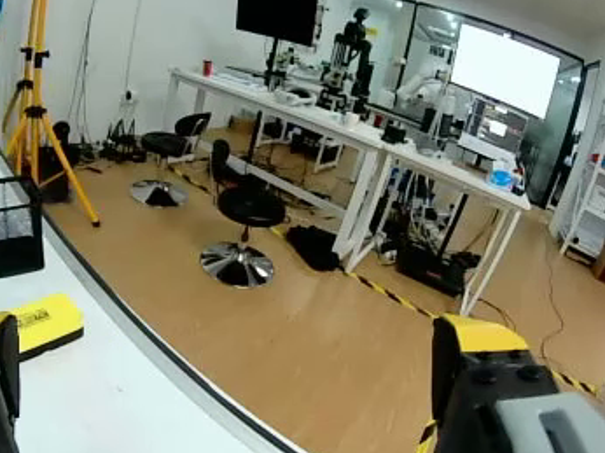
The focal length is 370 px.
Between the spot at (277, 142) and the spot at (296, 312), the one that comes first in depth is the spot at (296, 312).
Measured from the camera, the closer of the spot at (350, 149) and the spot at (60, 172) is the spot at (60, 172).
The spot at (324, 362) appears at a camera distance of 144 centimetres.
